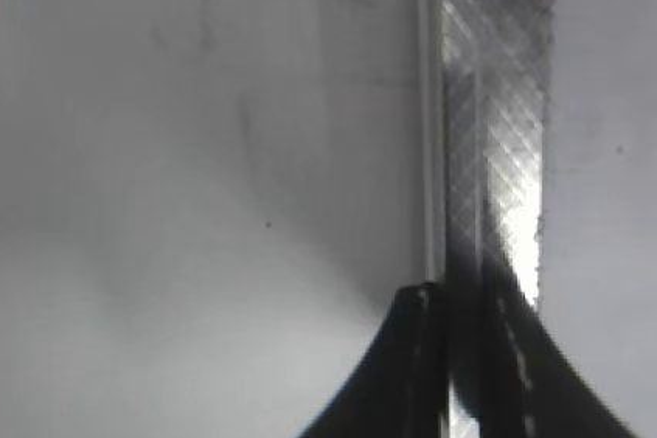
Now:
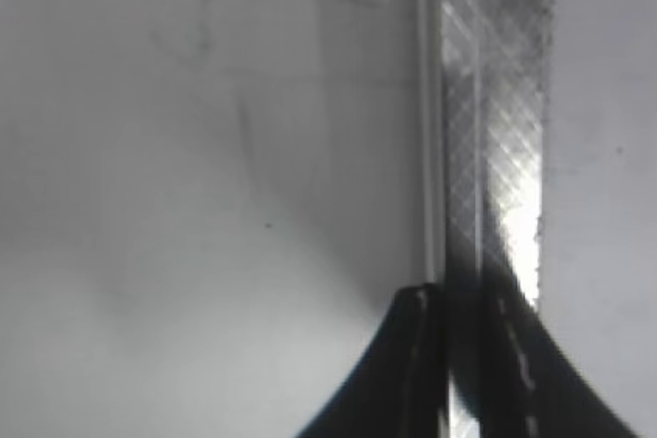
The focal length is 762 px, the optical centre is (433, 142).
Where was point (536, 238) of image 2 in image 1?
[536, 237]
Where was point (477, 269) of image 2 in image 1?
[477, 268]
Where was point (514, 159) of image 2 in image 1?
[515, 158]
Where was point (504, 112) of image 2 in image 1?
[504, 111]
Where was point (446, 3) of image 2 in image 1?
[447, 2]
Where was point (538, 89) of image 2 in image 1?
[538, 88]
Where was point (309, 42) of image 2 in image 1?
[310, 41]
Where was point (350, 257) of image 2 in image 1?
[349, 257]
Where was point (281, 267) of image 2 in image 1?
[281, 268]
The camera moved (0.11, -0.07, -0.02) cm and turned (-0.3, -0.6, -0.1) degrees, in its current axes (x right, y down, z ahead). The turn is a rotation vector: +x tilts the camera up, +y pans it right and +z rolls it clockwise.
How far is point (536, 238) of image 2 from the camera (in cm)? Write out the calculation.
Match in image 1: (536, 237)
Lens distortion: small
Without the rotation = (536, 237) rotated by (0.3, 0.6, 0.1) degrees = (544, 233)
Shift in x = 544 - 536 = 8 px, too small to triangulate
Depth: about 12.1 cm
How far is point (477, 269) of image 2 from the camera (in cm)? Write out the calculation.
Match in image 1: (477, 268)
Lens distortion: small
Without the rotation = (477, 268) rotated by (0.3, 0.6, 0.1) degrees = (485, 264)
Shift in x = 485 - 477 = 8 px, too small to triangulate
Depth: about 11.5 cm
